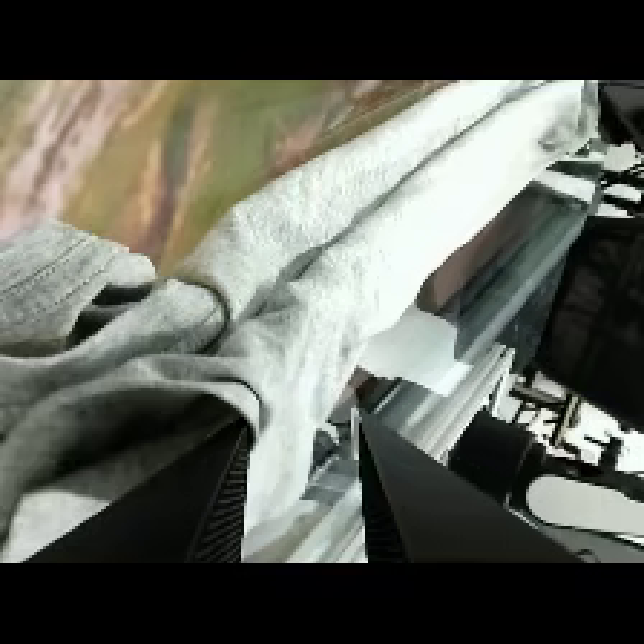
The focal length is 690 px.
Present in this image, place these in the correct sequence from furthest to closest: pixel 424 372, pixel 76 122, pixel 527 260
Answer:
pixel 527 260, pixel 424 372, pixel 76 122

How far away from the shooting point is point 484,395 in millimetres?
820

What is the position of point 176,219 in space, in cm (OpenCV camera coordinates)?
(-4.3, -4.0, 24.1)

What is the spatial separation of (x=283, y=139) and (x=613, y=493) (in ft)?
1.89

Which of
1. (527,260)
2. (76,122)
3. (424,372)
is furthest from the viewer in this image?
(527,260)

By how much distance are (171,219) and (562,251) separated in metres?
0.92

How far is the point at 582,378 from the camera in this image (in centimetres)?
141.4

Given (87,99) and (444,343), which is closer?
(87,99)

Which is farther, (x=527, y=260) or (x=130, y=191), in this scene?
(x=527, y=260)

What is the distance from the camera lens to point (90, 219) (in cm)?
20.9

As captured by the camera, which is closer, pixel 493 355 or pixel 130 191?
pixel 130 191

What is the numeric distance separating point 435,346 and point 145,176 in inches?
18.67

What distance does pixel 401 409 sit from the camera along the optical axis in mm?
619

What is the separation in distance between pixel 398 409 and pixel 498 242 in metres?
0.23

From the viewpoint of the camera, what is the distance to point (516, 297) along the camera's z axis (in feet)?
2.80

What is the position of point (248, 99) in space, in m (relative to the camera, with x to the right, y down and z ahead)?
(-0.019, -0.085, 0.250)

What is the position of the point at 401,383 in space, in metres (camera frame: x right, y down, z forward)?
(0.088, 0.044, 0.601)

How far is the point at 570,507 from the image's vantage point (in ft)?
2.32

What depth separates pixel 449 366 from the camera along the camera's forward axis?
711 mm

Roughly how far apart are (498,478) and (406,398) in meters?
0.19

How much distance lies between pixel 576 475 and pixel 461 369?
16.1 cm

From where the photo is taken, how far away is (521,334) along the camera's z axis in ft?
3.31

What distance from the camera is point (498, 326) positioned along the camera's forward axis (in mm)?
830
